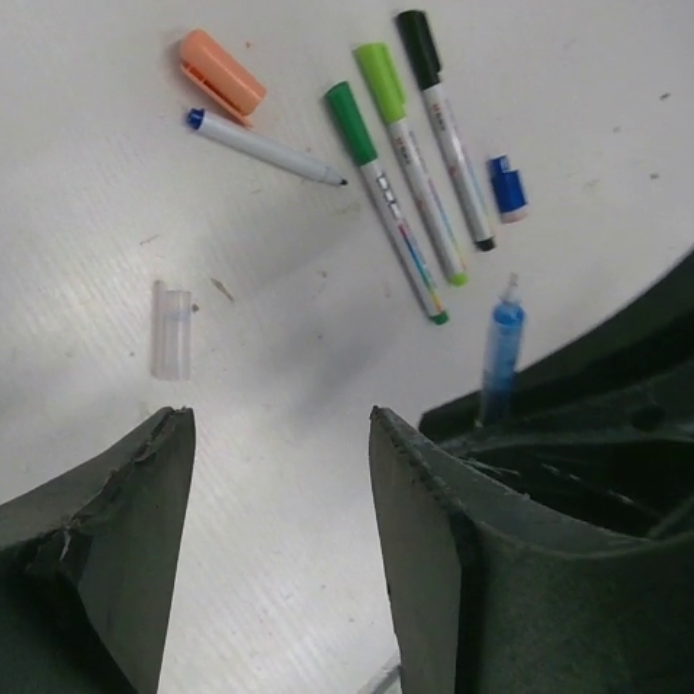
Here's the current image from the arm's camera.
To keep clear of the light green pen at pixel 373,55, should the operator jog the gripper to the left or right, as seen in the camera image? left
To reach the blue cap at pixel 505,182 from the image centre, should the gripper move towards or away from the image's left edge? away from
Ignoring the half of the frame that the orange cap at pixel 209,66 is in, which half remains to look at, left or right? right
If the image were flipped left-to-right, on which side of the blue pen at pixel 505,330 would the light green pen at pixel 373,55 be, right or left? right
Cropping steadily from the right border, which object starts losing pixels first: the orange cap at pixel 209,66 or the blue cap at pixel 505,182? the blue cap
